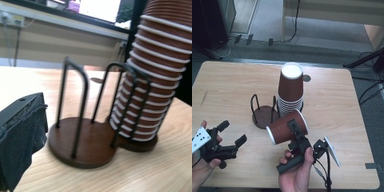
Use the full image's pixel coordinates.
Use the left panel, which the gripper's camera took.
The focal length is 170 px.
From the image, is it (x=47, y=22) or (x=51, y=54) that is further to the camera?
(x=51, y=54)

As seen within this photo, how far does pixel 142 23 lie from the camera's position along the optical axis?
0.803 ft

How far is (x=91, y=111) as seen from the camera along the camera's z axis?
0.372 m

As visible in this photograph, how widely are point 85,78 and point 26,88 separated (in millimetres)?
253

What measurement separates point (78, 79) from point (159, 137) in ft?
0.949

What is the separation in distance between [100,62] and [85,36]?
0.351 metres

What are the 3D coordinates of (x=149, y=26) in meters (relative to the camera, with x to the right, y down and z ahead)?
(0.074, -0.096, 0.230)

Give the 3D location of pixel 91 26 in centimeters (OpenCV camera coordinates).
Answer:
(-3.8, -66.3, 165.6)

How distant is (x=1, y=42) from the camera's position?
4.555 feet

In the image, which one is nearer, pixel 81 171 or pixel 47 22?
pixel 81 171

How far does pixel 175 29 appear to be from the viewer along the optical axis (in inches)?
8.36

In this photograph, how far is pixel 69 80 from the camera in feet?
1.633

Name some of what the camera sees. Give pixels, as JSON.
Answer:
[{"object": "holder", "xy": [81, 140]}]

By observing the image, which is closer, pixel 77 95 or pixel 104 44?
pixel 77 95

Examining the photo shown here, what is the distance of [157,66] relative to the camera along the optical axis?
0.230 m

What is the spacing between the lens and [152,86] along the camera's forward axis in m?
0.244

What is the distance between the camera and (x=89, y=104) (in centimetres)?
39.9

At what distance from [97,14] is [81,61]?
2.169ft
